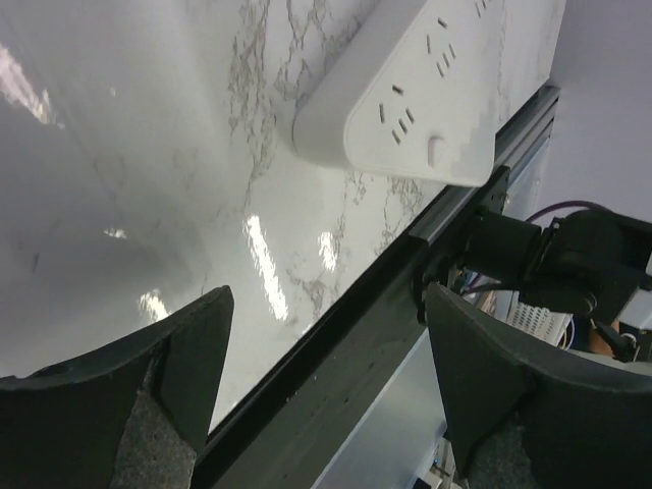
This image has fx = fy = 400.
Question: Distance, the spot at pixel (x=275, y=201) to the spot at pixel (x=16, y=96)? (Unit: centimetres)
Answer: About 9.9 centimetres.

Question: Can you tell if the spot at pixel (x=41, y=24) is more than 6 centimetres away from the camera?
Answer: Yes.

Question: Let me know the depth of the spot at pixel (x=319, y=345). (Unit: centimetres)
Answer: About 26.2 centimetres.

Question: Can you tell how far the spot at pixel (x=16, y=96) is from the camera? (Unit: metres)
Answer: About 0.095 metres.

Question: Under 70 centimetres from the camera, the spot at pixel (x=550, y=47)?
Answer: Yes.

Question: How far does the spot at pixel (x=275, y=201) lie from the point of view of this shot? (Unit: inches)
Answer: About 7.0 inches.

